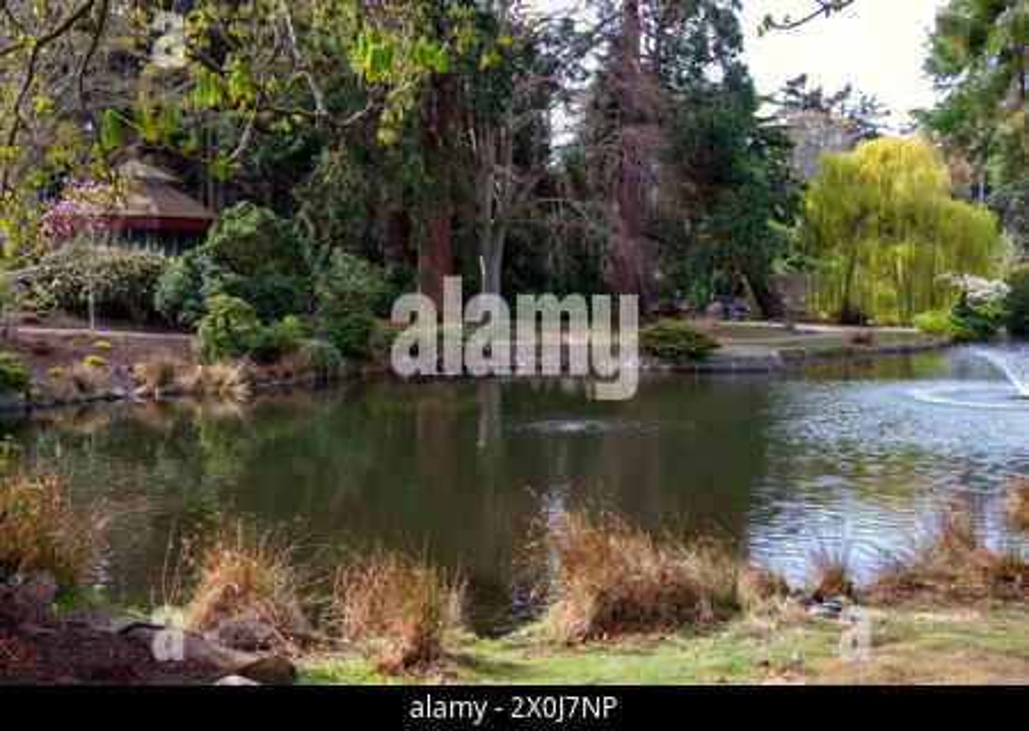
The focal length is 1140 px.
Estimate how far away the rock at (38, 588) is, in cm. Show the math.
Opposite edges: (12, 590), (58, 590)
True size ≈ 22.3 cm
Size in the image = 58 - 12 = 46 px
Depth = focal length × true size / size in the image = 1140 × 22.3 / 46 = 552.7 cm
